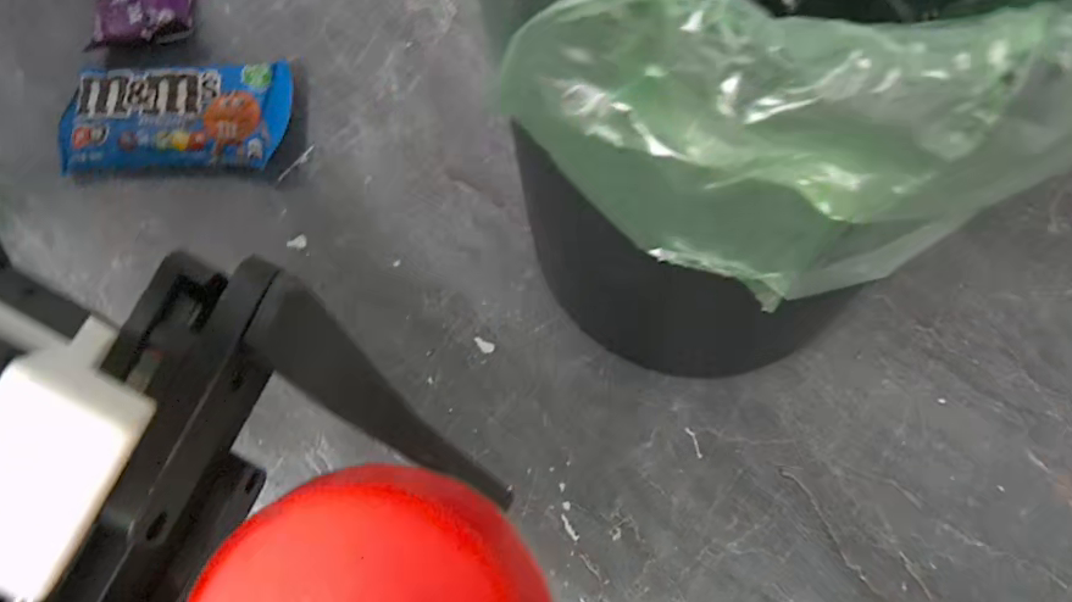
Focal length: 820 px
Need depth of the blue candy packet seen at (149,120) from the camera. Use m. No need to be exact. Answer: 0.45 m
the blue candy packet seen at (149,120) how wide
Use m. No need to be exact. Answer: 0.05 m
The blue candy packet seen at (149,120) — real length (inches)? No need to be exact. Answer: 5 in
